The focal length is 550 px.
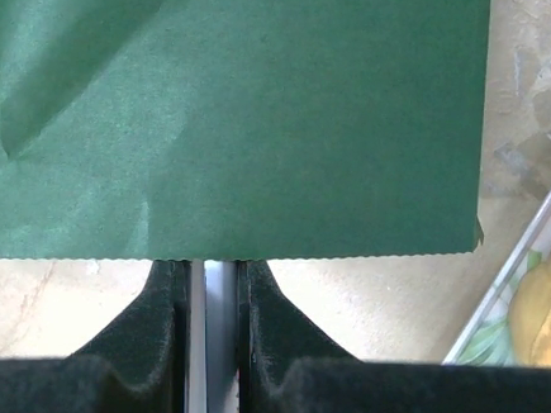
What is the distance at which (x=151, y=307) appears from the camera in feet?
0.32

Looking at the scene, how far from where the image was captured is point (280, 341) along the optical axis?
0.08m

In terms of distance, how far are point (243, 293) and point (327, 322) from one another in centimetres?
18.2

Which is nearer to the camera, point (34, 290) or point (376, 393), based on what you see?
point (376, 393)

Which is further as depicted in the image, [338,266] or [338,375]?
[338,266]

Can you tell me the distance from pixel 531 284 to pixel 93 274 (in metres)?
0.21

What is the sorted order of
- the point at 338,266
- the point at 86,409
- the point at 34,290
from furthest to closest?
the point at 34,290
the point at 338,266
the point at 86,409

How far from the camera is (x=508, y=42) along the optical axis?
0.811 ft

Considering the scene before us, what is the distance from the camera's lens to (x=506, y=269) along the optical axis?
24.8 centimetres

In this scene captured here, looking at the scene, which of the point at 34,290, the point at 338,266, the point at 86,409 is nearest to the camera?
the point at 86,409

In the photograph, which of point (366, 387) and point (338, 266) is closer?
point (366, 387)

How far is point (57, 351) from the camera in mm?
305

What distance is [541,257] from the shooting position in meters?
0.25

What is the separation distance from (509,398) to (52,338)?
31.1cm

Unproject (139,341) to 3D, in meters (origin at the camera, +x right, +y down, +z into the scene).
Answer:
(-0.021, 0.020, 0.081)

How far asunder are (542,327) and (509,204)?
0.06 meters

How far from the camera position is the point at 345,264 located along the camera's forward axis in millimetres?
275

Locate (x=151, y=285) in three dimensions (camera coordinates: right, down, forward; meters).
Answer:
(-0.026, 0.016, 0.110)

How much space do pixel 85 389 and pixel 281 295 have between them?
76 millimetres

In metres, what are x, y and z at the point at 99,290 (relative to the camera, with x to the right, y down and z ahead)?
(-0.097, 0.046, 0.294)

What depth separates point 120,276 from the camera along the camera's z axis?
0.29m

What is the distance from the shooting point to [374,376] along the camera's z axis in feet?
0.12
